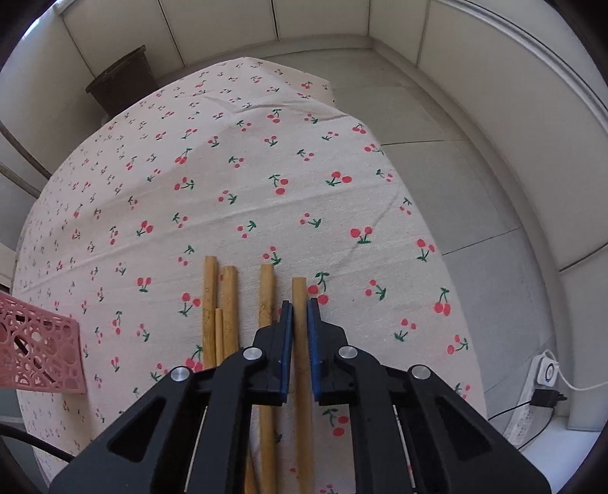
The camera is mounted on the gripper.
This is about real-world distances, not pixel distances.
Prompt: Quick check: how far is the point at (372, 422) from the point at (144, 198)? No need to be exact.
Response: 21 centimeters

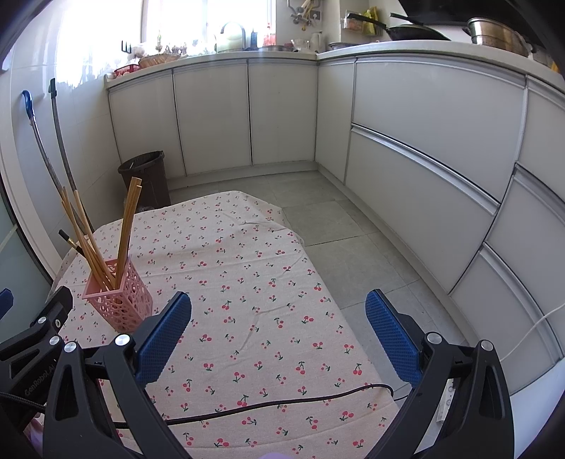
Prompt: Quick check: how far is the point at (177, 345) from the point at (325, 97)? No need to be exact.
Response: 124 centimeters

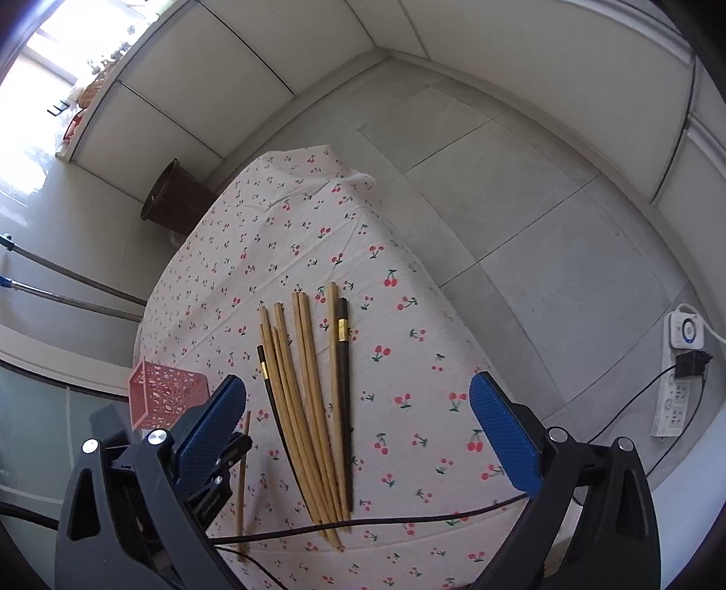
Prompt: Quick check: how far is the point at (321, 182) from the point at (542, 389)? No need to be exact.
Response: 45 centimeters

